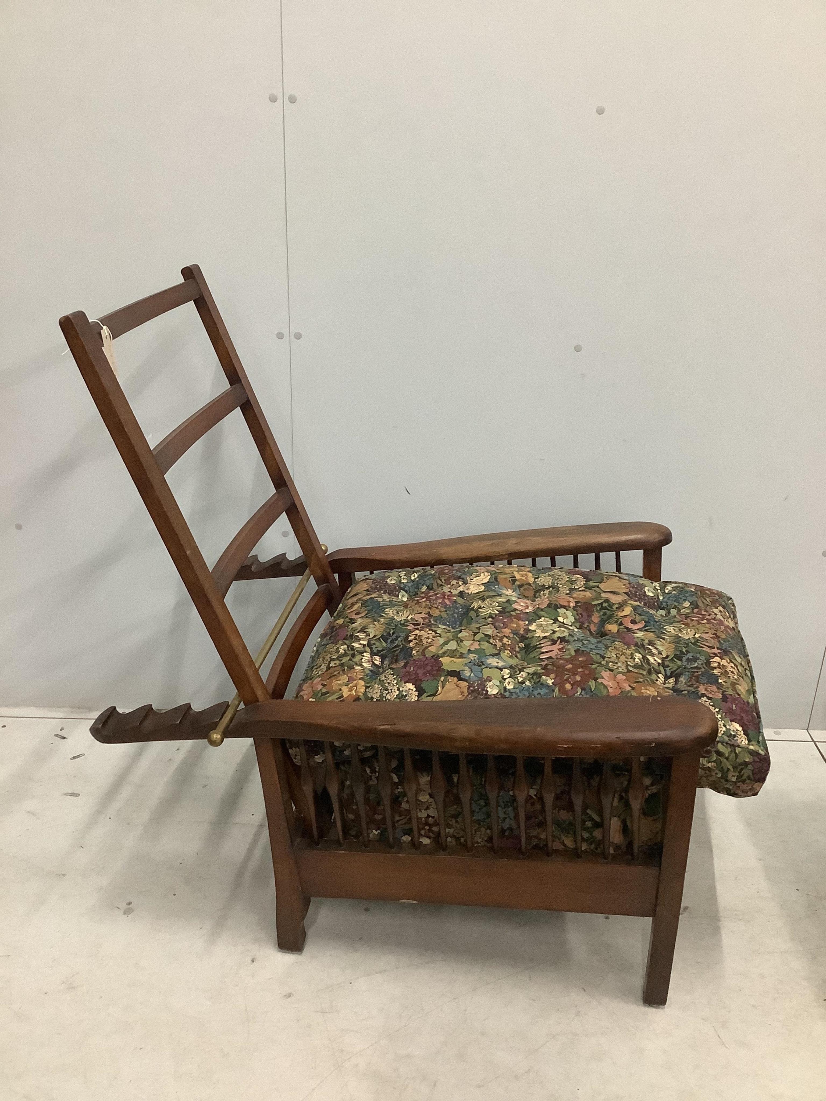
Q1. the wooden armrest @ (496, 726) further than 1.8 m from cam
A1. No.

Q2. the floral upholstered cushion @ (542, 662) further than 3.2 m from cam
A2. No.

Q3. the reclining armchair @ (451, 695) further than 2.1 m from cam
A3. No.

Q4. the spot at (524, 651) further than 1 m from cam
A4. Yes.

